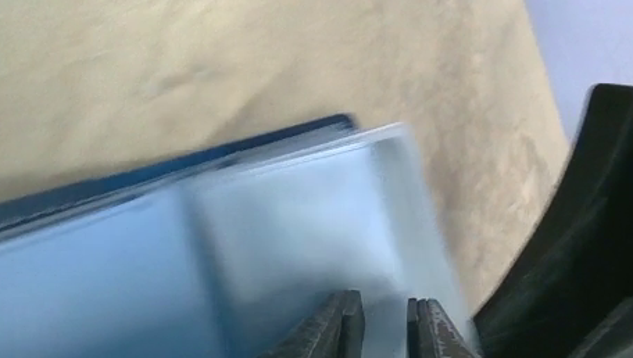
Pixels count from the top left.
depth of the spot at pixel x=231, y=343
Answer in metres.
0.129 m
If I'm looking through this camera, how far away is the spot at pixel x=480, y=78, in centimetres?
31.9 cm
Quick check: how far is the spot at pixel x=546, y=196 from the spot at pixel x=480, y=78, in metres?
0.113 m
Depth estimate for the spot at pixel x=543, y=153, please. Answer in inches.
15.6 in
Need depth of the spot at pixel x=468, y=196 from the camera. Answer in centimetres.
28.0 cm
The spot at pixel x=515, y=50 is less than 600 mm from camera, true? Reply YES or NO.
YES
